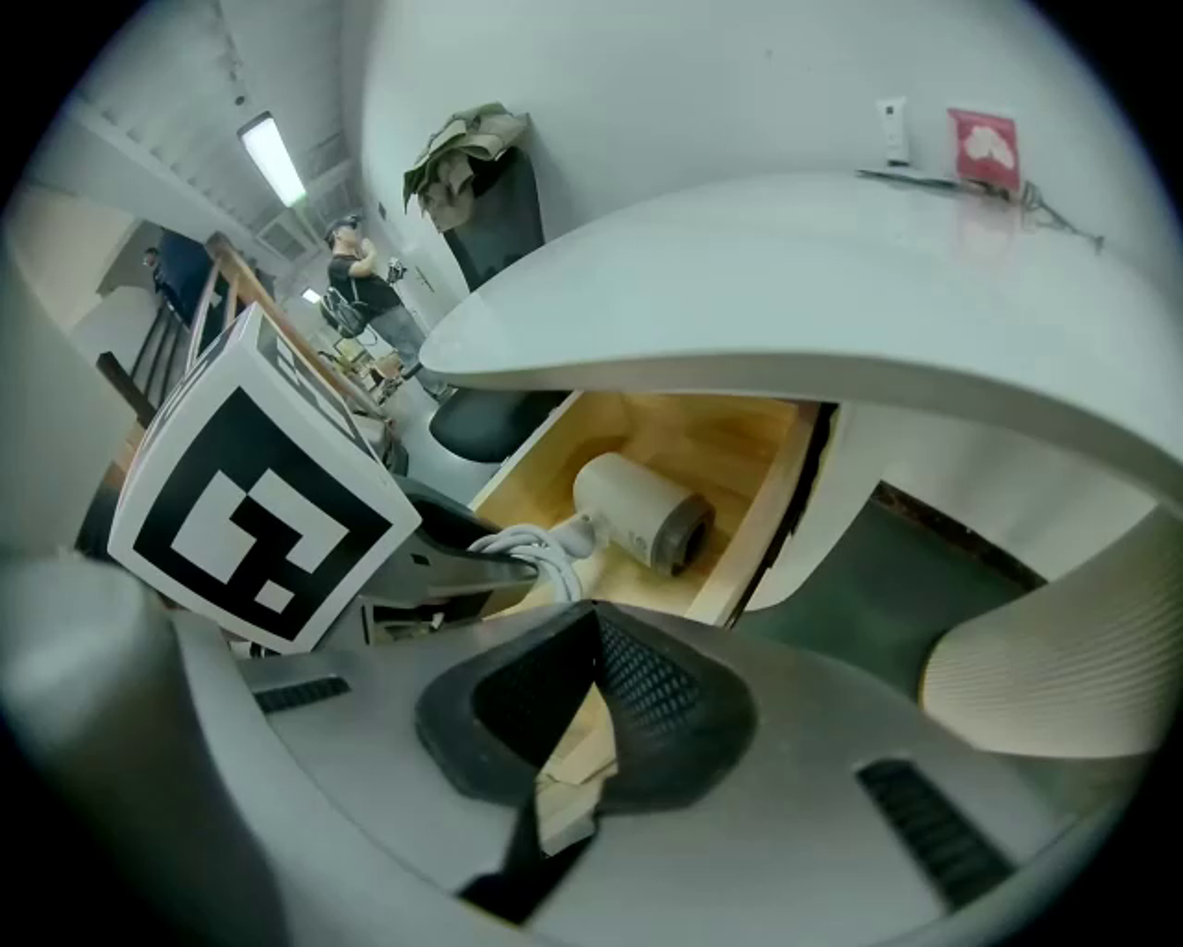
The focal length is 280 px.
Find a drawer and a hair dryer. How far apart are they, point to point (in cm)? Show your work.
Drawer: at (773, 483), depth ≈ 14.7 cm
Hair dryer: at (636, 511), depth ≈ 19.8 cm
Gap across the image ≈ 7.7 cm
Depth gap = 19.8 - 14.7 = 5.1 cm
Total distance = sqrt(gap across the image^2 + depth gap^2) = sqrt(7.7^2 + 5.1^2) = 9.2 cm
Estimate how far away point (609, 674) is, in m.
0.091
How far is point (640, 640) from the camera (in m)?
0.079
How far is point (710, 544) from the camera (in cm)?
22.7
